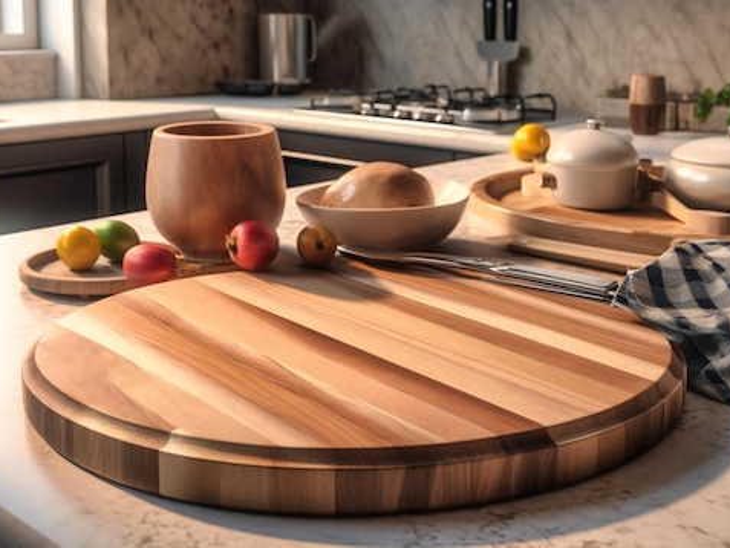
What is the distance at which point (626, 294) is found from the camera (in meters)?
0.97

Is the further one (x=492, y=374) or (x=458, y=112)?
(x=458, y=112)

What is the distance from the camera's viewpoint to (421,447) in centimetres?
68

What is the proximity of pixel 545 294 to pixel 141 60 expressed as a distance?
2.63m

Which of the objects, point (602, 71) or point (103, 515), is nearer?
point (103, 515)

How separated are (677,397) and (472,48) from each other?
267 centimetres

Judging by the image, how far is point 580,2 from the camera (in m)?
3.08

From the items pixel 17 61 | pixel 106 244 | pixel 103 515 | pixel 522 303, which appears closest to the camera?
pixel 103 515

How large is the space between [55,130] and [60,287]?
1678mm

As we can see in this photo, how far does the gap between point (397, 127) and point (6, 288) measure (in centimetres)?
165

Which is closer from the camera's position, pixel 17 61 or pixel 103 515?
pixel 103 515

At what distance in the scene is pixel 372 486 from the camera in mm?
656

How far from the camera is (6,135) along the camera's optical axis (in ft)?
8.47

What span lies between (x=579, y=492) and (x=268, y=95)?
291 cm

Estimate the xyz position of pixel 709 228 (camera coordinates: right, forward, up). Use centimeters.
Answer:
(40, 130, 5)

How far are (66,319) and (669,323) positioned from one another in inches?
19.8

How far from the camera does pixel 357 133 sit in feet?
9.04

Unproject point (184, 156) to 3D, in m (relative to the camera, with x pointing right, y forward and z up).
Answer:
(-0.19, 1.19, 0.12)

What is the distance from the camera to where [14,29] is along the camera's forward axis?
3.45m

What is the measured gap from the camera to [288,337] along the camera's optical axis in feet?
2.93

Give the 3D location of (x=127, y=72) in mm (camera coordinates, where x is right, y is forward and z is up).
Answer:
(-720, 3393, 611)

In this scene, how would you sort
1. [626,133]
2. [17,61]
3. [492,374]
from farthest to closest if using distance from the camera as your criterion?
[17,61] → [626,133] → [492,374]

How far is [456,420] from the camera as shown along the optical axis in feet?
2.34
